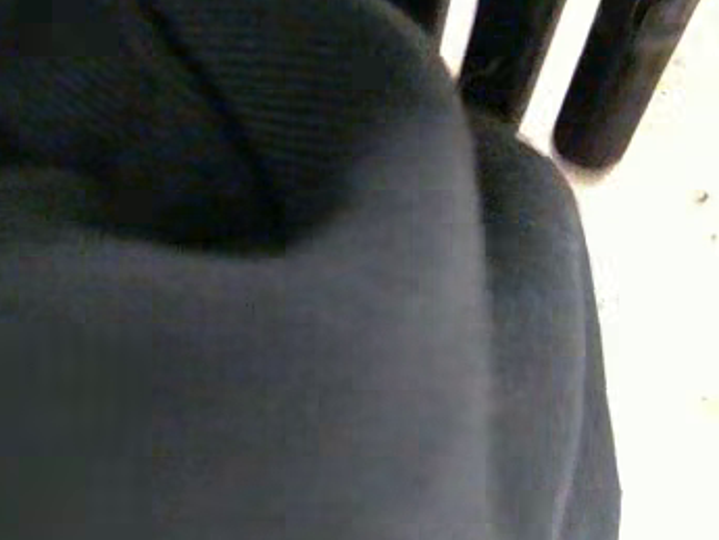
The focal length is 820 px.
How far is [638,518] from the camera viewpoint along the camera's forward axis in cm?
57.1

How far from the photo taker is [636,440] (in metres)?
0.575

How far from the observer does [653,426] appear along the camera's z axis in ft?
1.877

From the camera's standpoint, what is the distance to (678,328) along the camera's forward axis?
0.569m

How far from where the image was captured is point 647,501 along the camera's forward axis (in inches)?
22.42

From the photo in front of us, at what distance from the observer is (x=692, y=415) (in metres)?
0.563

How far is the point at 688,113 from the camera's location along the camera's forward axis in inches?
22.61
